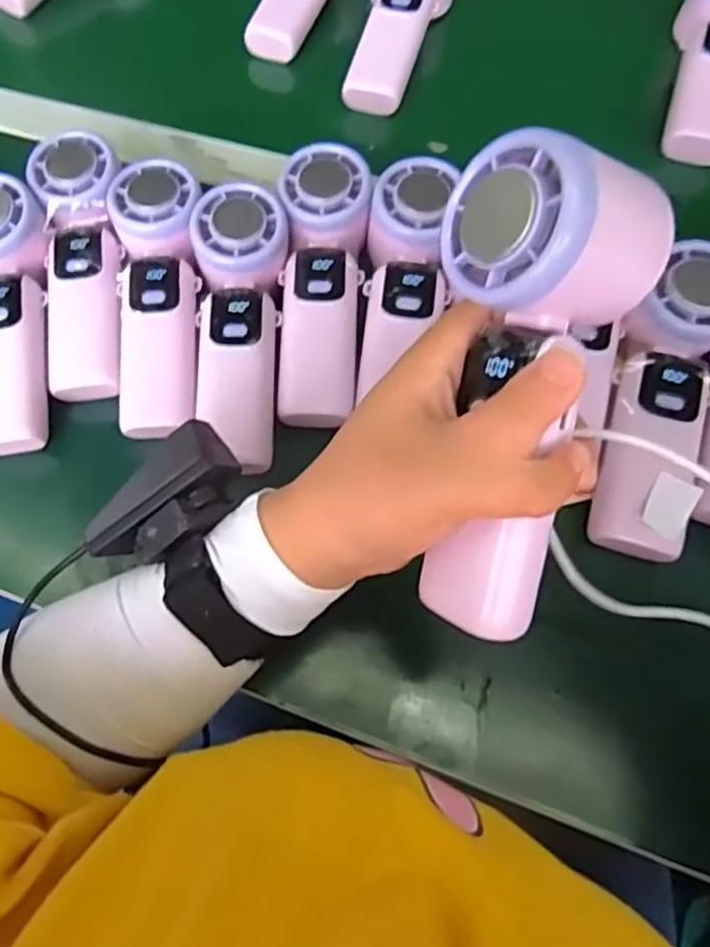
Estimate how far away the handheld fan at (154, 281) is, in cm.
40.5
